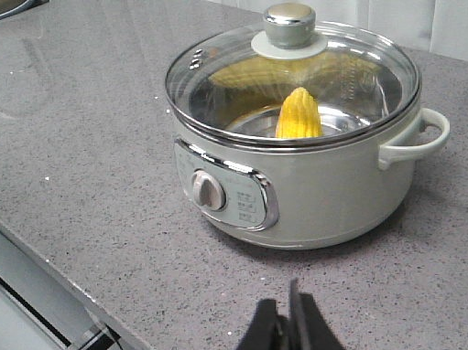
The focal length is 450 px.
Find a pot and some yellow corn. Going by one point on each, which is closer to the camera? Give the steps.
Pot: at (317, 191), depth: about 37.4 cm
Yellow corn: at (299, 115), depth: about 46.8 cm
Compare the depths: 37.4 < 46.8
Answer: pot
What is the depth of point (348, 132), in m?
0.351
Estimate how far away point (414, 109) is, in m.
0.387
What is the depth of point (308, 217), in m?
0.392
